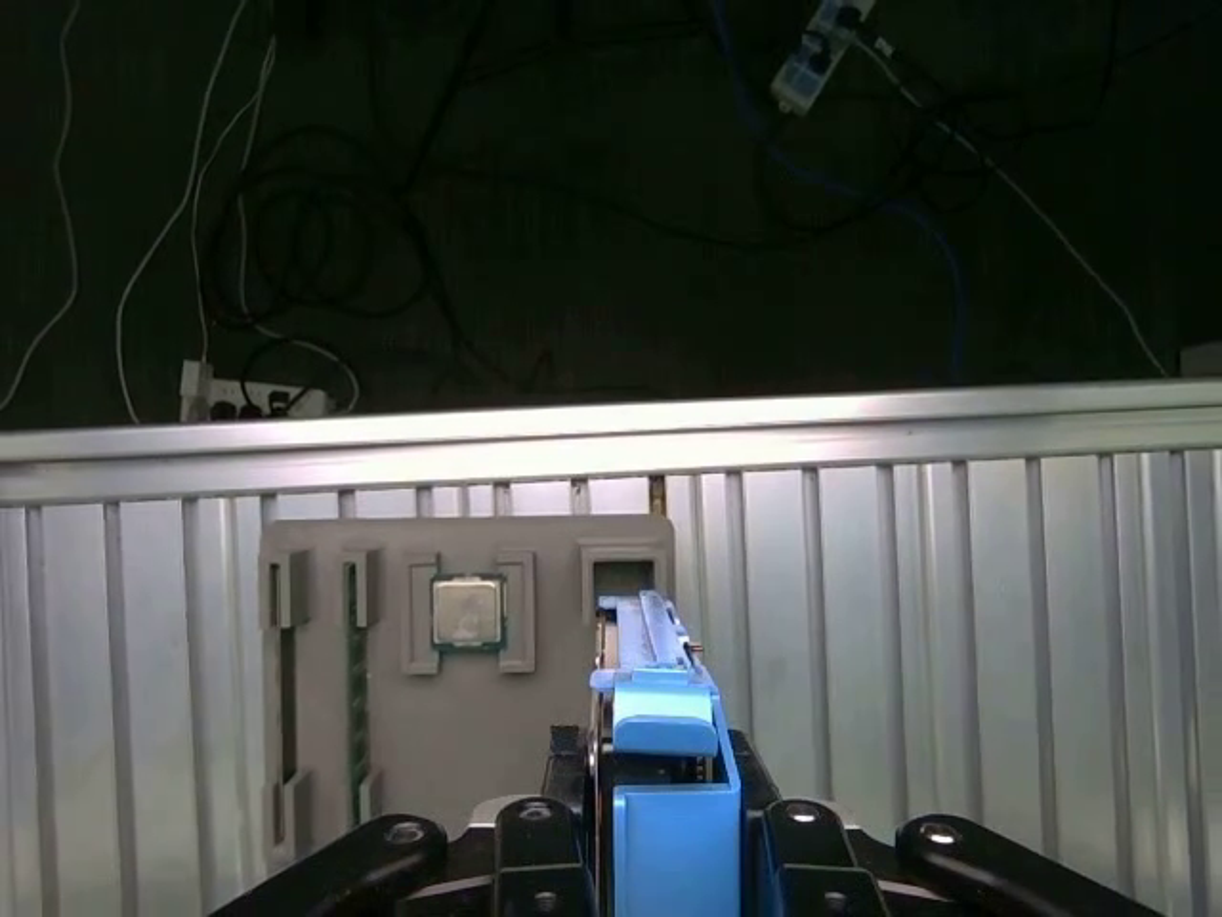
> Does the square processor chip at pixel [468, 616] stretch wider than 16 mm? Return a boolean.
True
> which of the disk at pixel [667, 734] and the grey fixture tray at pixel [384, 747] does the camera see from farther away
Between the disk at pixel [667, 734] and the grey fixture tray at pixel [384, 747], the more distant from the lens is the grey fixture tray.
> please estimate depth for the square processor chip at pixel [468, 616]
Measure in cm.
The square processor chip at pixel [468, 616] has a depth from the camera of 36.7 cm.
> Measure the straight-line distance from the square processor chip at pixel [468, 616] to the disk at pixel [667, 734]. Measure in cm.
The distance separating the square processor chip at pixel [468, 616] and the disk at pixel [667, 734] is roughly 24.8 cm.
